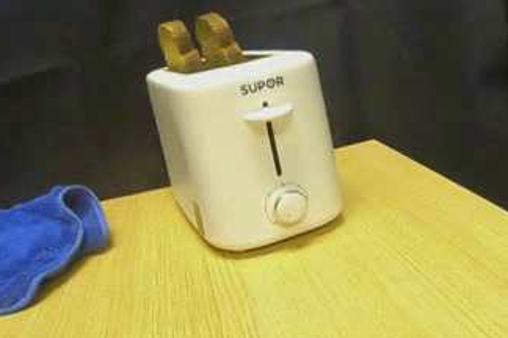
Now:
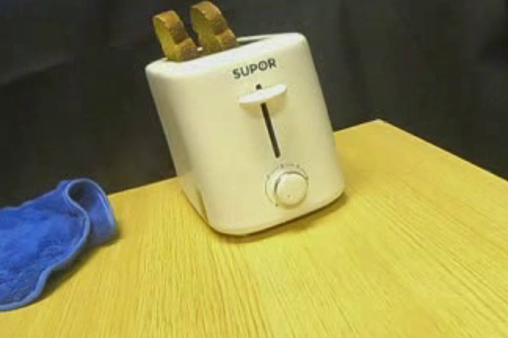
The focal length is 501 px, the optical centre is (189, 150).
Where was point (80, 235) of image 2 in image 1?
[73, 242]
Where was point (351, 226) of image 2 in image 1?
[348, 247]
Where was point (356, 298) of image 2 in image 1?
[353, 319]
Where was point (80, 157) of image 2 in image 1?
[75, 162]
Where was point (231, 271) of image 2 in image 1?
[226, 286]
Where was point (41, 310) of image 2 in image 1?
[32, 317]
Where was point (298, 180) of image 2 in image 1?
[298, 199]
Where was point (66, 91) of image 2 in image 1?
[63, 94]
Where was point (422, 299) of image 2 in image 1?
[419, 323]
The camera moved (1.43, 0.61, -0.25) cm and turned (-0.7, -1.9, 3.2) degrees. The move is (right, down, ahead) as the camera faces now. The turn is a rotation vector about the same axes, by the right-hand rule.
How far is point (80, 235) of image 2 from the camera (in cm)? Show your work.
In image 1: (73, 242)
Lens distortion: too large to triangulate
Depth by eye ≈ 46.2 cm
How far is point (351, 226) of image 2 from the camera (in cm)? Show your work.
In image 1: (348, 247)
Lens distortion: too large to triangulate
Depth by eye ≈ 36.6 cm
